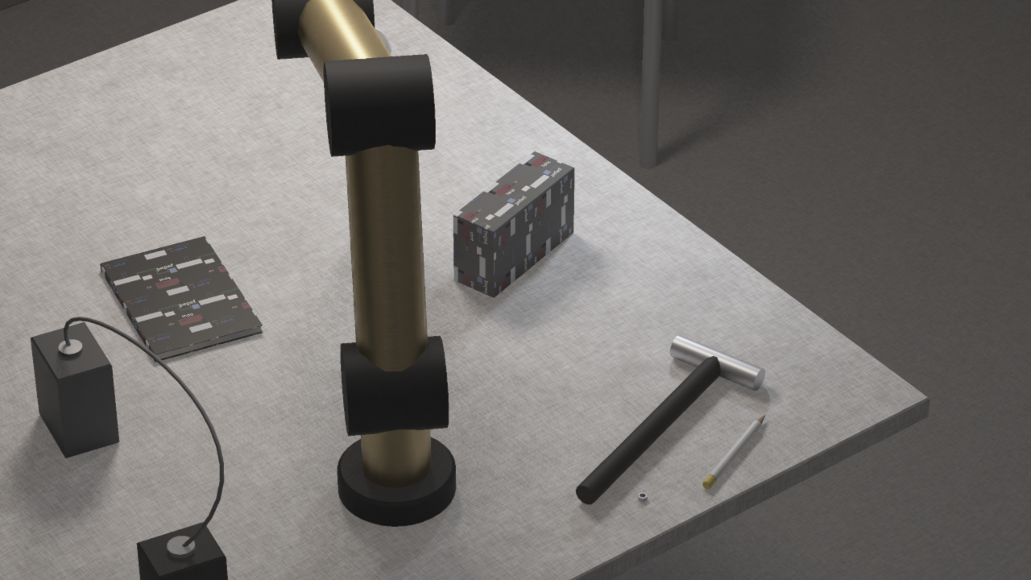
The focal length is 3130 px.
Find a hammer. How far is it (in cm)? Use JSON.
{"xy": [670, 409], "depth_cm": 345.7}
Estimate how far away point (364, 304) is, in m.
3.236
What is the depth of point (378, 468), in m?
3.323
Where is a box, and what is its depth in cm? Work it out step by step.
Pixel: (513, 224)
Edges: (453, 273), (574, 173)
Apparent span = sqrt((574 - 453)**2 + (273 - 173)**2) = 157 px
True span ~ 18.8 cm
Depth = focal length * true span / apparent span = 3130 * 18.8 / 157 = 374.8 cm
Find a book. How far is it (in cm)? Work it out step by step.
Pixel: (180, 298)
Edges: (125, 313), (234, 283)
Apparent span = sqrt((234 - 125)**2 + (313 - 283)**2) = 113 px
True span ~ 13.3 cm
Depth = focal length * true span / apparent span = 3130 * 13.3 / 113 = 368.4 cm
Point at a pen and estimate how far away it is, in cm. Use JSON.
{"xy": [733, 453], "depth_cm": 341.9}
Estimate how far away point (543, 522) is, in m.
3.342
